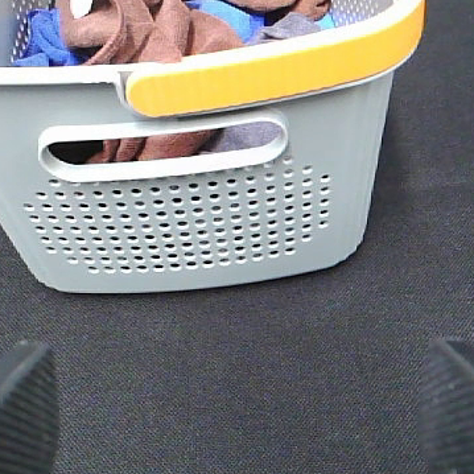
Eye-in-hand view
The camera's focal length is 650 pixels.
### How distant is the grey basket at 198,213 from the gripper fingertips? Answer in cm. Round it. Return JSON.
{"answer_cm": 24}

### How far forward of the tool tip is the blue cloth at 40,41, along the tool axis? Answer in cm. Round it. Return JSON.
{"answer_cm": 41}

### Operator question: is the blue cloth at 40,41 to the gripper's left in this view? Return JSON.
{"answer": true}

